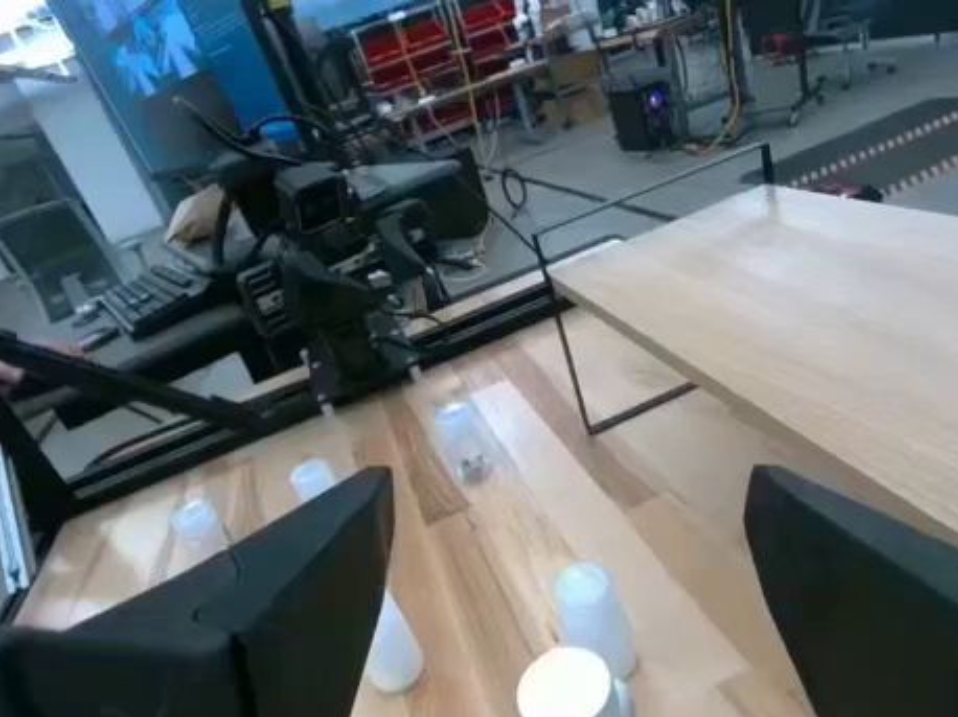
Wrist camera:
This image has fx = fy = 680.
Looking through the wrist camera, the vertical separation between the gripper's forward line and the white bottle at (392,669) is 240 mm down.
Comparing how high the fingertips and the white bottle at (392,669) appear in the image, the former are higher.
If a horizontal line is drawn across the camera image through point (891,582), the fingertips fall above it.
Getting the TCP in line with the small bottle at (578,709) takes 18 mm right and 155 mm down.
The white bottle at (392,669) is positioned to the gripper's left.
